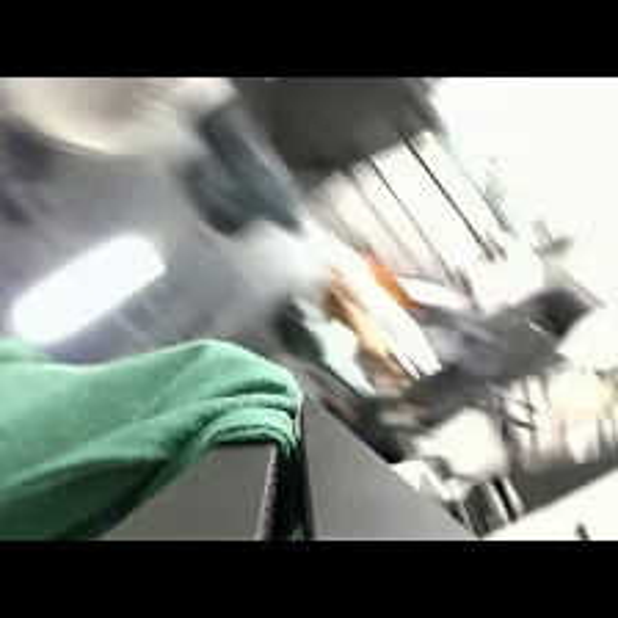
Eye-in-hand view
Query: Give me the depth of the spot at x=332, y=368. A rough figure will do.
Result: 1.03 m
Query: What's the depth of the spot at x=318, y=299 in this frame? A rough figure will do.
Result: 1.08 m
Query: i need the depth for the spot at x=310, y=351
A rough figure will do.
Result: 1.02 m
